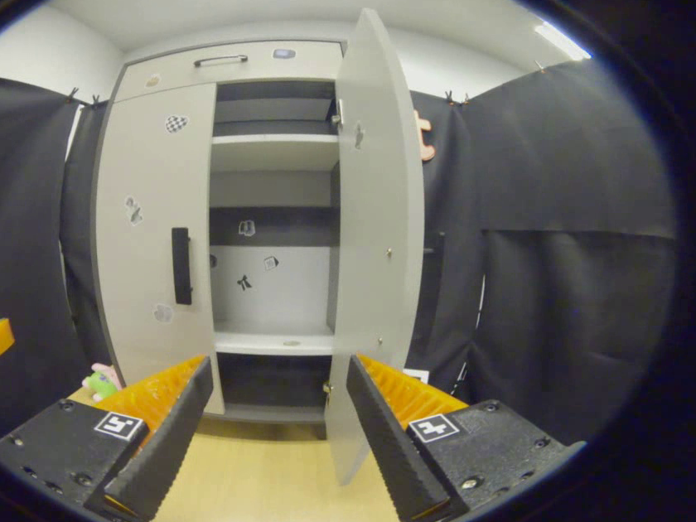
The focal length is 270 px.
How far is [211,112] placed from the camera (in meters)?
0.37

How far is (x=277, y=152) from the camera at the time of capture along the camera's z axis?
1.637 feet

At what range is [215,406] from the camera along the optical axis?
19.45 inches

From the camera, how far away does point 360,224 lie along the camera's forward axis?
0.35 metres

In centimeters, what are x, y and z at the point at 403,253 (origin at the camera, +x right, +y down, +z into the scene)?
(4.7, -0.7, 22.4)

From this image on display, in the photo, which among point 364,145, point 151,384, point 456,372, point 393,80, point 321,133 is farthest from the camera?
point 456,372

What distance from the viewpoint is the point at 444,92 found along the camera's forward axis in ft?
3.48

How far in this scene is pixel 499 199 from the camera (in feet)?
3.24

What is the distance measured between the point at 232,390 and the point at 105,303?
1.424 feet

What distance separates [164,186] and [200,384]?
41.7 centimetres

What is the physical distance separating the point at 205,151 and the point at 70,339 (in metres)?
1.11

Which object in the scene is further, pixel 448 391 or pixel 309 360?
pixel 448 391

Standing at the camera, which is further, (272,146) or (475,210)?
(475,210)

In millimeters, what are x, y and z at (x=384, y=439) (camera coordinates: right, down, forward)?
(20, 78, 82)

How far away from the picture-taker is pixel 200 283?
0.41 meters

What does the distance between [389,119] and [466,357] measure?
134.2 cm

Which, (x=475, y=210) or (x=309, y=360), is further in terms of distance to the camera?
(x=475, y=210)

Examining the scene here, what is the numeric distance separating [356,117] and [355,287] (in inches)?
10.78

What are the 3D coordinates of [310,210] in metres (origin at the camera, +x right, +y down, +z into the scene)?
(-0.106, -0.165, 0.754)

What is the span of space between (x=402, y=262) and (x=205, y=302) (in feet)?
1.19

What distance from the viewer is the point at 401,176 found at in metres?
0.22

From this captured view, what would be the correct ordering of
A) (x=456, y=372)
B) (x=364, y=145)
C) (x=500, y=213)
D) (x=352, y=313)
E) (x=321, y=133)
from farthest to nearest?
(x=456, y=372) → (x=500, y=213) → (x=321, y=133) → (x=352, y=313) → (x=364, y=145)

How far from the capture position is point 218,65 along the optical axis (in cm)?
36.0
